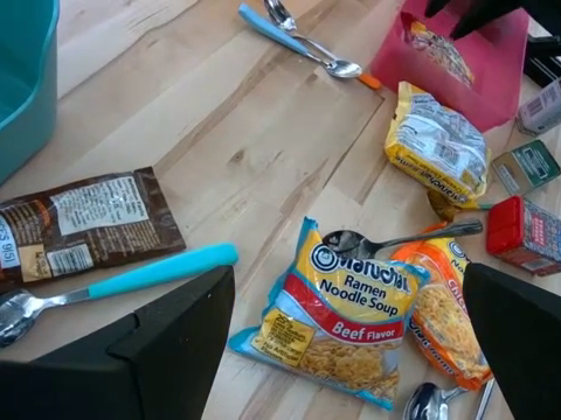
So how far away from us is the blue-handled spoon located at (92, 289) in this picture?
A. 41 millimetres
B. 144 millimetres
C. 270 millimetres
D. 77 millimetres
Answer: C.
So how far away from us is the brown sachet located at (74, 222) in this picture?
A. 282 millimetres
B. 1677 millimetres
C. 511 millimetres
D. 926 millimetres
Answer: A.
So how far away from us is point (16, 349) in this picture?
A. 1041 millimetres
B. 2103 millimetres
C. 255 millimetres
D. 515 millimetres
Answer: C.
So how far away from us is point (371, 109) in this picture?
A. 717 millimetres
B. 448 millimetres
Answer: B.
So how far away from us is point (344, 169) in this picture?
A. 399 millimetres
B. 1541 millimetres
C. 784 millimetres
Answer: A.
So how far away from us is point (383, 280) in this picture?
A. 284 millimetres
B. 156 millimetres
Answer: A.
